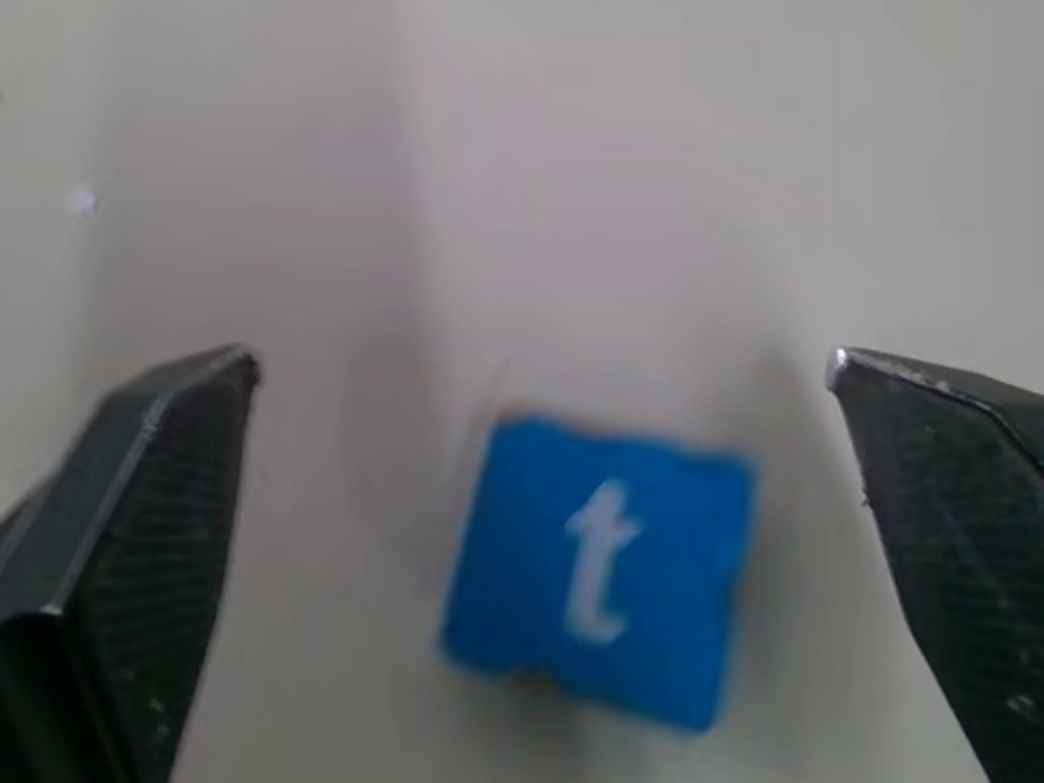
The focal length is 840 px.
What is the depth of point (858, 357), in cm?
9.2
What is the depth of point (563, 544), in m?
0.094
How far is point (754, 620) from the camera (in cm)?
9.8
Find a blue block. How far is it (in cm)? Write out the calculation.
Position in the image: (603, 552)
Opposite edges: (465, 539), (732, 598)
Apparent size = √((732 − 465)² + (598 − 539)²) = 273 px
Physical size ≈ 3.0 cm
Depth = focal length × physical size ÷ apparent size = 840 × 3.0 ÷ 273 = 9.2 cm
